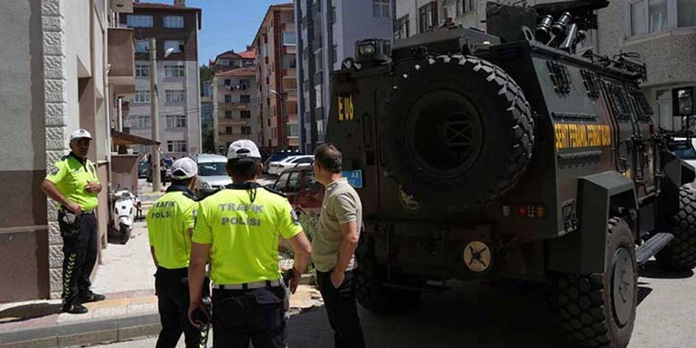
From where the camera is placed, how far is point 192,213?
4.43m

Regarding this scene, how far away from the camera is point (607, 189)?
15.8 feet

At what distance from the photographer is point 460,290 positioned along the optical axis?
291 inches

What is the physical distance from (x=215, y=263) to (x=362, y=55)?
9.55 feet

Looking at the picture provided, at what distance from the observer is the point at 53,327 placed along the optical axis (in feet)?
19.1

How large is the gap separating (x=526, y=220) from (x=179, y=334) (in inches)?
106

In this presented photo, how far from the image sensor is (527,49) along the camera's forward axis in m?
4.68

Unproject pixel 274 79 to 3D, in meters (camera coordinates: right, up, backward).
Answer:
(-8.06, 10.46, -67.69)

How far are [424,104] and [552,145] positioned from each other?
1.01m

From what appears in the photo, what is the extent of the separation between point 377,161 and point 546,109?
5.46 feet

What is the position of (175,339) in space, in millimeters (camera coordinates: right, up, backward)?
(-1234, -1187, -4402)

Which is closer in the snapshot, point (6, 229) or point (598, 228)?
point (598, 228)

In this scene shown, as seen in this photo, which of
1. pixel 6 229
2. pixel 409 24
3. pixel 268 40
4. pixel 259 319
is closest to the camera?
pixel 259 319

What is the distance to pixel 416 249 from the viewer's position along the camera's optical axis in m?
5.21

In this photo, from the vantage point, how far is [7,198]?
6.90 meters

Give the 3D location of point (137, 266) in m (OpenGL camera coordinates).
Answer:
(-3.21, -1.40, -9.34)

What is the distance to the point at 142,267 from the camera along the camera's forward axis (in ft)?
30.2

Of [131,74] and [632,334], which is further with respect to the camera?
[131,74]

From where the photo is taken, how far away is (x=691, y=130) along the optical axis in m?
8.08

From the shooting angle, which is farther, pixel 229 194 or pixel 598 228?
pixel 598 228

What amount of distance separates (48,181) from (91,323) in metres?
1.47

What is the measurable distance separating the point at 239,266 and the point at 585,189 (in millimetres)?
2889

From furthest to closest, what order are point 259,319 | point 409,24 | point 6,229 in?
point 409,24
point 6,229
point 259,319
